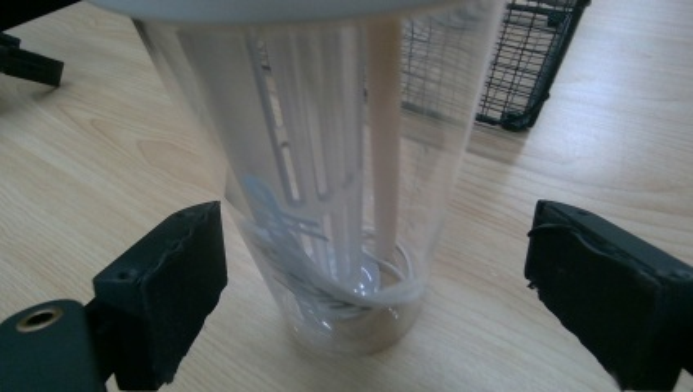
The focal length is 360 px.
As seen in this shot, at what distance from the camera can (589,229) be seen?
7.4 cm

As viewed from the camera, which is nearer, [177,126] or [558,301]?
[558,301]

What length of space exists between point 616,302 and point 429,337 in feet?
0.336

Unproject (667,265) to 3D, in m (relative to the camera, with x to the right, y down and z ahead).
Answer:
(0.057, 0.012, 0.063)

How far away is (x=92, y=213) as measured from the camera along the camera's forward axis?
0.717 ft

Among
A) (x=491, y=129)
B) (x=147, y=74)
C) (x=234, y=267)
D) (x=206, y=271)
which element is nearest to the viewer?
(x=206, y=271)

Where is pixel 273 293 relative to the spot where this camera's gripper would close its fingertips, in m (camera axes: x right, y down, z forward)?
(-0.043, 0.040, 0.056)

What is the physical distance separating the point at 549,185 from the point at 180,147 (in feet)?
0.813

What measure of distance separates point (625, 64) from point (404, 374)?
320mm

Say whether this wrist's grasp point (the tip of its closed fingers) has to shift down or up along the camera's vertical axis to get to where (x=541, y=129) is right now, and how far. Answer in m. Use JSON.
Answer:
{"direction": "up", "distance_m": 0.053}

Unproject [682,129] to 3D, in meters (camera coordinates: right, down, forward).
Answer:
(0.230, -0.045, 0.242)

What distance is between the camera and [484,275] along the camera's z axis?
0.582ft

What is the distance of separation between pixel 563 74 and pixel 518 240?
18.5cm

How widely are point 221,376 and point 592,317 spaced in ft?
0.466

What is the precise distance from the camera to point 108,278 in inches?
2.36

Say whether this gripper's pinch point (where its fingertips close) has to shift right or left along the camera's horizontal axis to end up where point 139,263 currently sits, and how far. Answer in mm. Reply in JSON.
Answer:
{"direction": "left", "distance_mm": 46}

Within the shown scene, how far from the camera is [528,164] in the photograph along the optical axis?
228 mm

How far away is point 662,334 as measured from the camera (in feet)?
0.199

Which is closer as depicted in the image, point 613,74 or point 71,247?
point 71,247

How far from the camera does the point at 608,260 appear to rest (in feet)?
0.222

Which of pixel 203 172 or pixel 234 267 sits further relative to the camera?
pixel 203 172

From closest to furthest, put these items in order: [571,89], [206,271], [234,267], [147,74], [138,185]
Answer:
[206,271]
[234,267]
[138,185]
[571,89]
[147,74]

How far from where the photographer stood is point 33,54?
29.1 centimetres

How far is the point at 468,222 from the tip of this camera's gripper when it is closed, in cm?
10.7

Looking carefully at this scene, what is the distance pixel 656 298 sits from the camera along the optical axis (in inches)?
2.35

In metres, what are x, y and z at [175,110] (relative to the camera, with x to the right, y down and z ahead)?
(-0.138, -0.069, 0.287)
